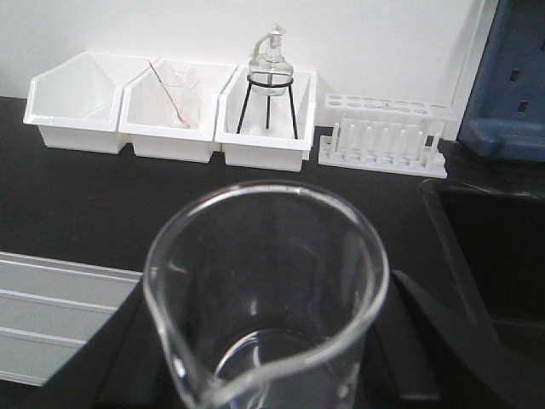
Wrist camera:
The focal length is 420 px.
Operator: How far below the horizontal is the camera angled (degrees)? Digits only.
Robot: 34
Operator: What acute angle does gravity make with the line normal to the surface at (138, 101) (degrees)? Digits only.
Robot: 80
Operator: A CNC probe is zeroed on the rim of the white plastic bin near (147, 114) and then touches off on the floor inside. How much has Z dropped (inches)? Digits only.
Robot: 3.7
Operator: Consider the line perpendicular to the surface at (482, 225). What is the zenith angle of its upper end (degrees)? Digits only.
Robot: 86
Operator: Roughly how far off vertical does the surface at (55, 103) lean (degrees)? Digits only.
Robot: 9
